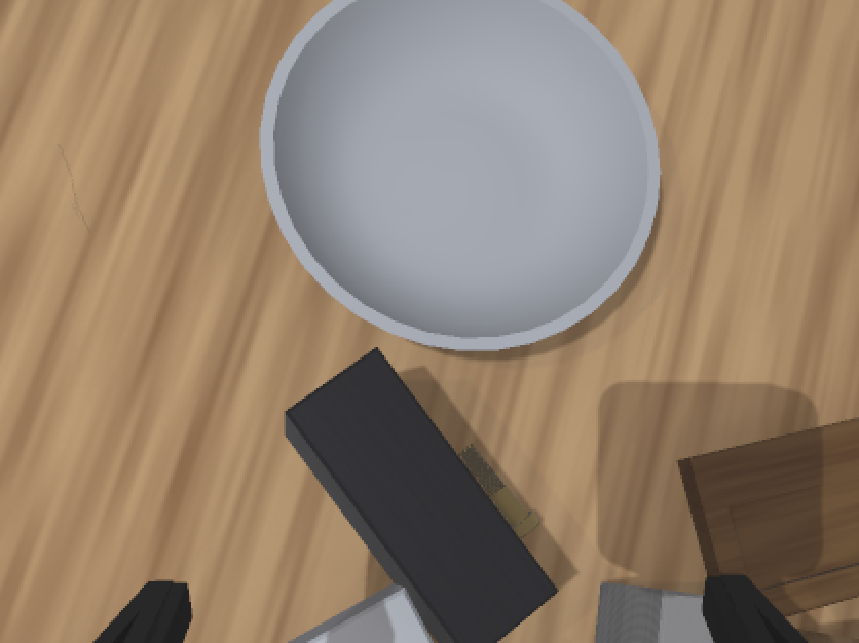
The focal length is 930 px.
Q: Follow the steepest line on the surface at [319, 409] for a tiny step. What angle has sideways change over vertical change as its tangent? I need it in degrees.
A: 90°
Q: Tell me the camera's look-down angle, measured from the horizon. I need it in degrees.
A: 74°
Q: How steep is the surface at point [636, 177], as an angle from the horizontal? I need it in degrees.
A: 61°
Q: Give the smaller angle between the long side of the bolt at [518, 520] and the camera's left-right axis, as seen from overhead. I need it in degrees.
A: 52°
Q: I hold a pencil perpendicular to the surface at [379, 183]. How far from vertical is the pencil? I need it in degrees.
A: 0°
